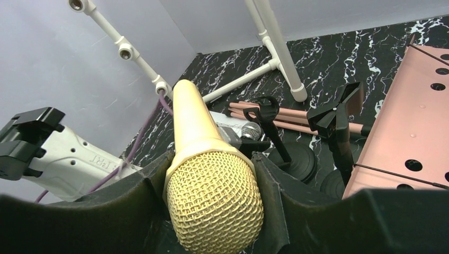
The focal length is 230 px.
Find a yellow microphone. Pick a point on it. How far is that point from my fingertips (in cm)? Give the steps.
Where the fingertips would meet: at (212, 156), depth ~ 14.9 cm
Yellow microphone: at (212, 211), depth ~ 9.3 cm
Ahead = object depth - fingertip depth = 9.3 - 14.9 = -5.6 cm
Right of the fingertips ~ 0.3 cm
Down from the fingertips ~ 1.6 cm
Total distance = sqrt(ahead**2 + right**2 + down**2) = sqrt((-5.6)**2 + 0.3**2 + 1.6**2) = 5.8 cm
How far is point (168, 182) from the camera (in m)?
0.12
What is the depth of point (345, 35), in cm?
68.1
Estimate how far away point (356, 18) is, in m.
0.67
